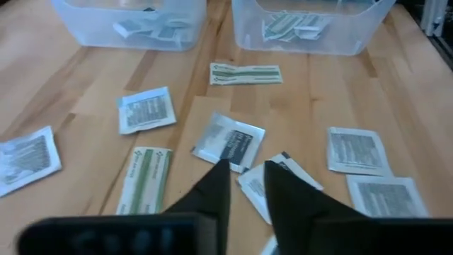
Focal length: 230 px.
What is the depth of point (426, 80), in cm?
28.0
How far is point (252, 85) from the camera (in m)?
0.276
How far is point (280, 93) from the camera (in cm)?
26.7
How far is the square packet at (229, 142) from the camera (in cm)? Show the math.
Actual size ≈ 5.7 cm
Edges: (203, 133), (257, 153)
Size in pixels = √((257 − 203)² + (153 − 133)²) = 58 px
Depth = focal length × actual size / size in pixels = 230 × 5.7 / 58 = 22.6 cm
